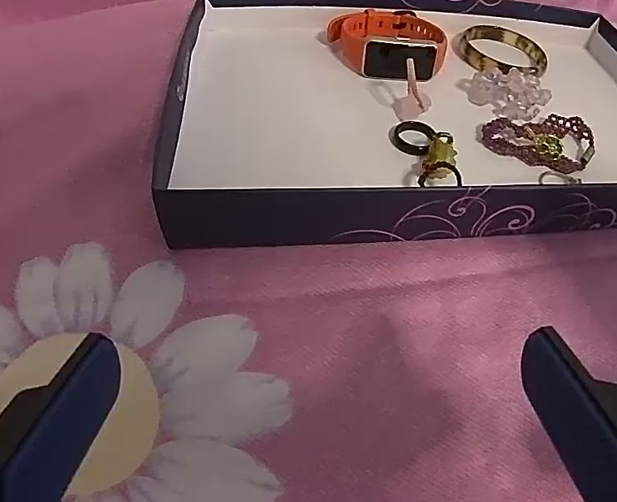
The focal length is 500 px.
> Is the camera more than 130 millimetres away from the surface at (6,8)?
yes
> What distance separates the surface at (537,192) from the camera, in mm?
181 millimetres
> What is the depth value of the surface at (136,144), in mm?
227 millimetres
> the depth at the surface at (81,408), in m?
0.092 metres
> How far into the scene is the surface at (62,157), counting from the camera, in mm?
220 millimetres
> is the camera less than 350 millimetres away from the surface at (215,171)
yes
